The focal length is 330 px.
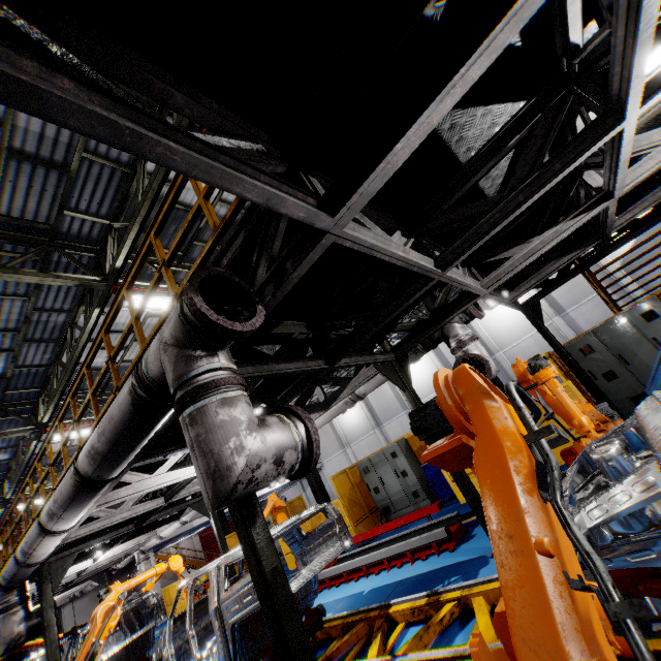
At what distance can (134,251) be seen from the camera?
8.55 m

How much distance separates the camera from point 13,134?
5.55 metres

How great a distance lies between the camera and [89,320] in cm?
835

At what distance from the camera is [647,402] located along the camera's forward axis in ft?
10.3

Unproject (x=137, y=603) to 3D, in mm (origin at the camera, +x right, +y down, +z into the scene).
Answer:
(-5427, 7697, 9312)

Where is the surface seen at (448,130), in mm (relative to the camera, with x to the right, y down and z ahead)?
(1099, -1858, 3072)

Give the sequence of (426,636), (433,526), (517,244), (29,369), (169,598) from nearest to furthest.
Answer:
(426,636)
(517,244)
(433,526)
(29,369)
(169,598)

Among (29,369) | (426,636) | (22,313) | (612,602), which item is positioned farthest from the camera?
(29,369)

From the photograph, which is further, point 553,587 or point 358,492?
point 358,492

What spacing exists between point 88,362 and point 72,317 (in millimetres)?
5041

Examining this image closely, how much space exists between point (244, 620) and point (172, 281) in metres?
4.91

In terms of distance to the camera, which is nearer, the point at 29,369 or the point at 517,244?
the point at 517,244

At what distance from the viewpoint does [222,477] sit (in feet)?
6.69

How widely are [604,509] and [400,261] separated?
2.33 metres

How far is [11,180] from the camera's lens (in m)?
6.06

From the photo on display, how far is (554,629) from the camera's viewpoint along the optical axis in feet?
3.34

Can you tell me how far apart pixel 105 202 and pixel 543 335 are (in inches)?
416

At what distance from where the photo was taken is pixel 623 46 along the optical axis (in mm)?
2232

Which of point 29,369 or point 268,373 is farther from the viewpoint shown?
point 29,369

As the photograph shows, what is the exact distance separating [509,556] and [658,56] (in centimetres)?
450

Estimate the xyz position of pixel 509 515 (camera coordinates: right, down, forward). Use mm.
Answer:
(664, 687, 1226)

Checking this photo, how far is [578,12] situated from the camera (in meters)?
2.40

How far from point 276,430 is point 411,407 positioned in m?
4.08
